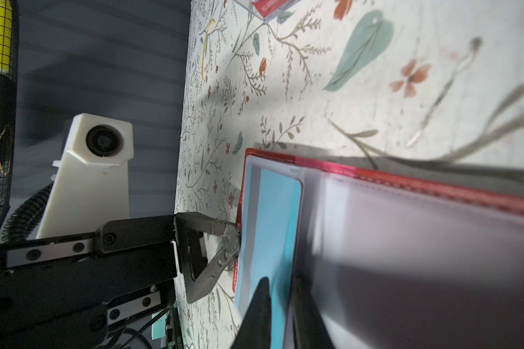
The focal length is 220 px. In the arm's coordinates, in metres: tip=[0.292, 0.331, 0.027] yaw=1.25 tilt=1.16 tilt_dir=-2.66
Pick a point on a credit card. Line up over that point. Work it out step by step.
Credit card: at (272, 218)
Where the gripper would land: (283, 289)
Offset right in the picture ≈ -0.009 m
Offset up in the picture ≈ 0.029 m
Picture right, in the arm's axes = (cos(yaw), sin(yaw)) = (cos(1.25), sin(1.25)) = (0.315, 0.949)
Picture up, in the arm's axes = (-sin(yaw), cos(yaw)) = (-0.949, 0.315)
Move = offset right × picture right + offset up × picture up = -0.009 × (0.315, 0.949) + 0.029 × (-0.949, 0.315) = (-0.030, 0.001) m
Target = tip + move = (0.292, 0.331) + (-0.030, 0.001) = (0.262, 0.332) m
Length of the move = √((-0.030)² + 0.001²) = 0.030 m
Already lined up (within 0.02 m)? 0.030 ≥ 0.02, so no
